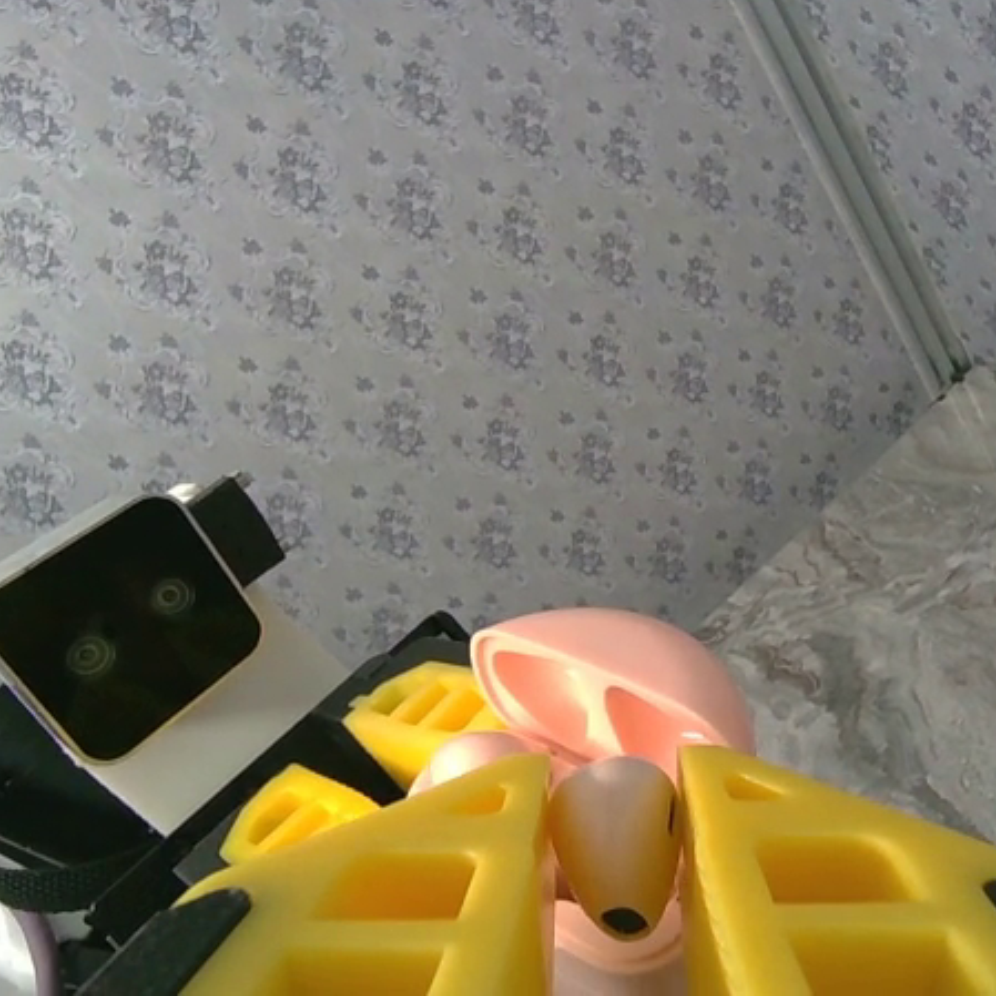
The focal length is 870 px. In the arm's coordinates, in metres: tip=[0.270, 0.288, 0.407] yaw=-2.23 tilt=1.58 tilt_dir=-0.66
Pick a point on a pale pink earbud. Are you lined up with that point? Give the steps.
Pale pink earbud: pixel (615, 839)
Going straight down, the gripper lands: below the picture
Offset right in the picture ≈ 0.003 m
Offset up in the picture ≈ -0.013 m (as if seen from straight overhead; perspective puts the point's pixel above the landing spot)
Picture right, in the arm's axes = (cos(yaw), sin(yaw)) = (cos(-2.23), sin(-2.23)) = (-0.612, -0.790)
Picture up, in the arm's axes = (-sin(yaw), cos(yaw)) = (0.790, -0.612)
Move = offset right × picture right + offset up × picture up = 0.003 × (-0.612, -0.790) + (-0.013) × (0.790, -0.612) = (-0.012, 0.006) m
Goal = tip + move = (0.270, 0.288) + (-0.012, 0.006) = (0.258, 0.294) m
Length of the move = √((-0.012)² + 0.006²) = 0.013 m
Lined up (within 0.02 m)? 0.013 < 0.02, so yes
